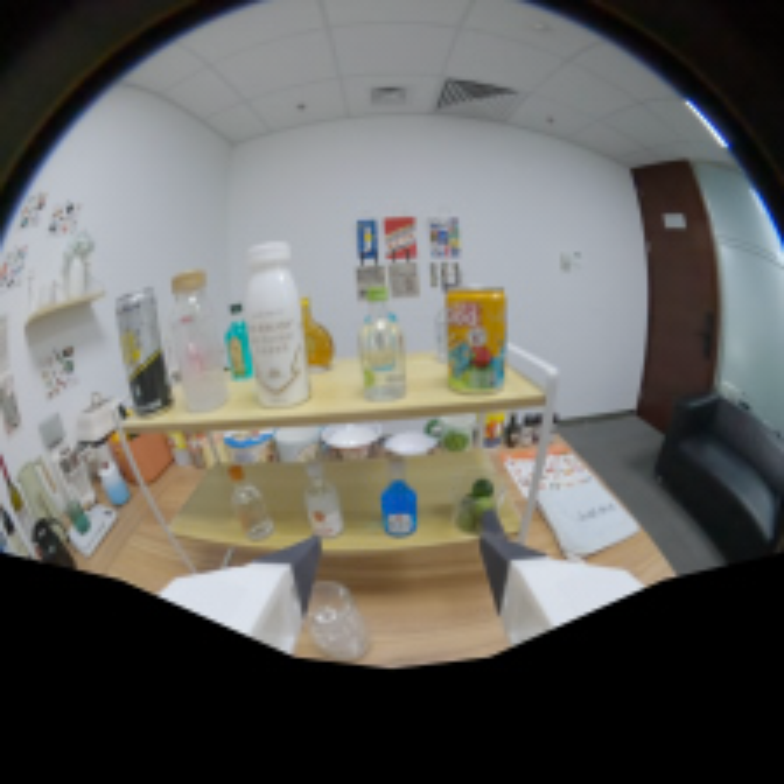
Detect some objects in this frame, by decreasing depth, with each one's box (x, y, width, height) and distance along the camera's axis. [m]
1. amber glass bottle: [301, 298, 31, 73]; 0.364 m
2. teal bottle: [224, 304, 28, 78]; 0.358 m
3. clear glass cup: [452, 469, 56, 67]; 0.320 m
4. blue bottle: [382, 458, 34, 78]; 0.311 m
5. small clear glass bottle: [304, 462, 39, 77]; 0.310 m
6. small clear glass bottle: [228, 466, 45, 73]; 0.305 m
7. clear plastic bottle: [357, 287, 49, 115]; 0.252 m
8. clear plastic bottle: [172, 270, 56, 143]; 0.245 m
9. clear glass cup: [308, 581, 60, 81]; 0.241 m
10. yellow drink can: [444, 287, 64, 105]; 0.239 m
11. white bottle: [245, 242, 67, 164]; 0.236 m
12. black drink can: [116, 287, 56, 129]; 0.234 m

